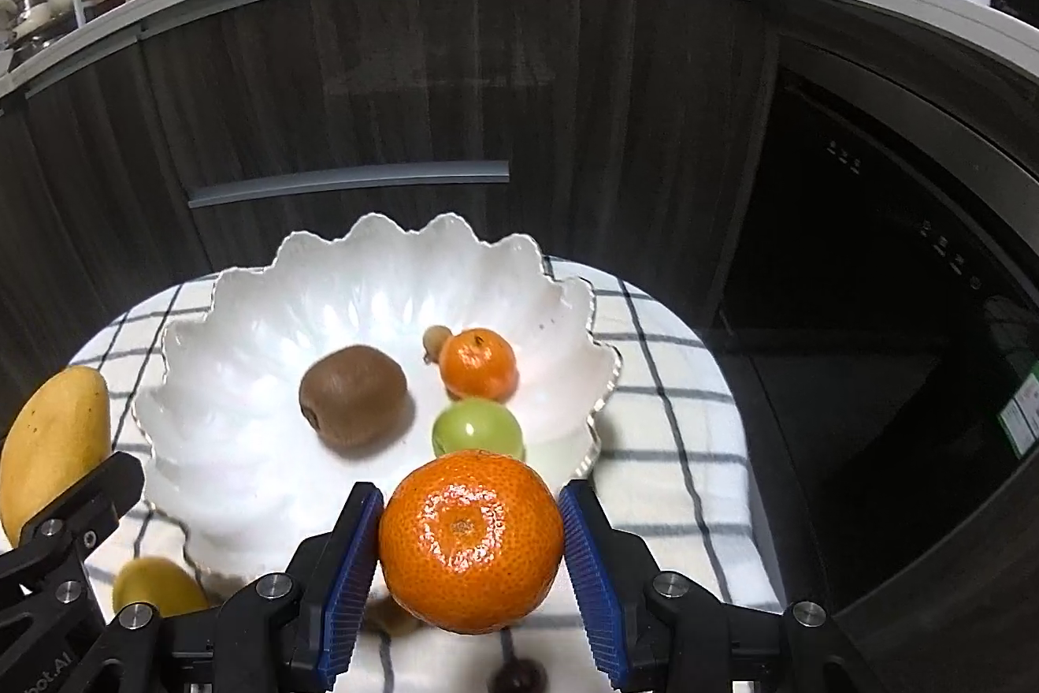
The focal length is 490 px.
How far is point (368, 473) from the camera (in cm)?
28.0
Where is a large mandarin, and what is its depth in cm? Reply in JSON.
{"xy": [471, 541], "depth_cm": 9.7}
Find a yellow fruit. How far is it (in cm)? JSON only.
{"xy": [160, 584], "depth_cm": 18.9}
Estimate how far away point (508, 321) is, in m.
0.340
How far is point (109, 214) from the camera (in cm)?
76.9
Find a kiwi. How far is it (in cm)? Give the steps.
Pixel: (353, 399)
Endpoints: (314, 429), (402, 370)
Apparent size = sqrt((402 - 314)^2 + (429 - 370)^2) = 106 px
Real size ≈ 6.2 cm
Distance from the camera = focal length * real size / apparent size = 490 * 6.2 / 106 = 28.7 cm
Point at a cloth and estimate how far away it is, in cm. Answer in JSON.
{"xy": [668, 375], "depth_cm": 32.9}
